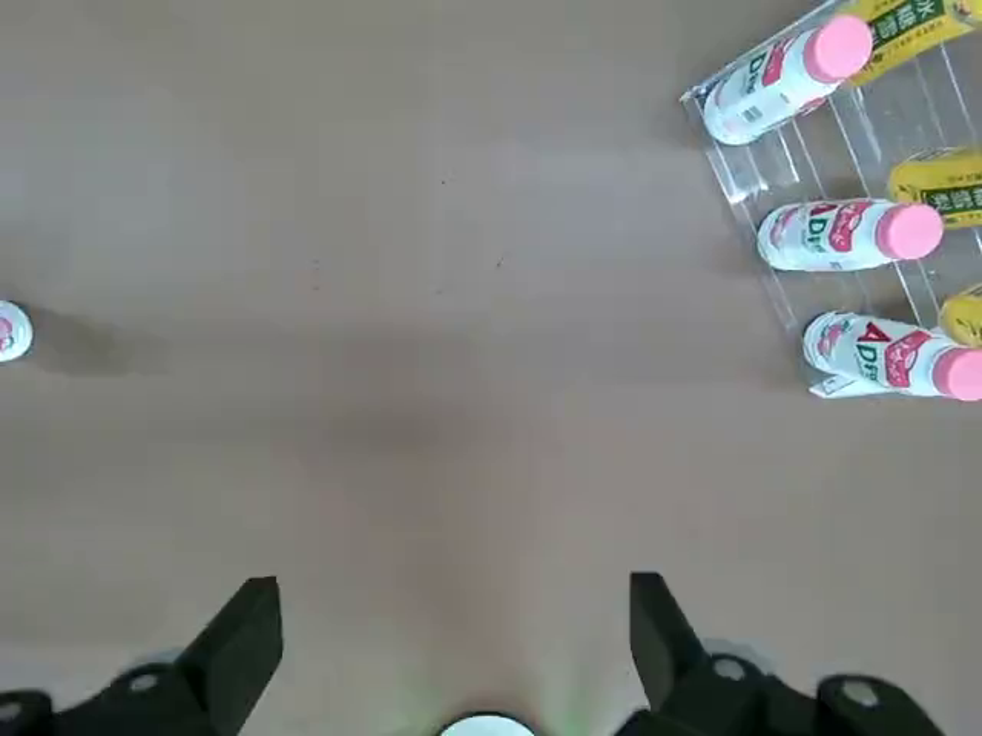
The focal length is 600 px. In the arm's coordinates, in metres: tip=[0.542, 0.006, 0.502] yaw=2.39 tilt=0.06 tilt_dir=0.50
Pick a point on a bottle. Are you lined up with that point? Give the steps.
Bottle: at (800, 69)
Where the gripper would land: (495, 341)
Offset right in the picture ~ 0.224 m
Offset up in the picture ~ 0.216 m
Picture right, in the arm's axes = (cos(yaw), sin(yaw)) = (cos(2.39), sin(2.39)) = (-0.731, 0.683)
Picture up, in the arm's axes = (-sin(yaw), cos(yaw)) = (-0.683, -0.731)
Move = offset right * picture right + offset up * picture up = 0.224 * (-0.731, 0.683) + 0.216 * (-0.683, -0.731) = (-0.311, -0.005) m
Target = tip + move = (0.542, 0.006) + (-0.311, -0.005) = (0.231, 0.001) m
Length of the move = sqrt((-0.311)**2 + (-0.005)**2) = 0.311 m
Lined up (within 0.02 m)? 0.311 >= 0.02, so no
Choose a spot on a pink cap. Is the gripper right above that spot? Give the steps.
Pink cap: at (840, 46)
Where the gripper would land: (495, 341)
Offset right in the picture ~ 0.240 m
Offset up in the picture ~ 0.225 m
Picture right, in the arm's axes = (cos(yaw), sin(yaw)) = (cos(2.39), sin(2.39)) = (-0.731, 0.683)
Picture up, in the arm's axes = (-sin(yaw), cos(yaw)) = (-0.683, -0.731)
Move = offset right * picture right + offset up * picture up = 0.240 * (-0.731, 0.683) + 0.225 * (-0.683, -0.731) = (-0.329, -0.001) m
Target = tip + move = (0.542, 0.006) + (-0.329, -0.001) = (0.213, 0.005) m
Length of the move = sqrt((-0.329)**2 + (-0.001)**2) = 0.329 m
Lined up (within 0.02 m)? 0.329 >= 0.02, so no
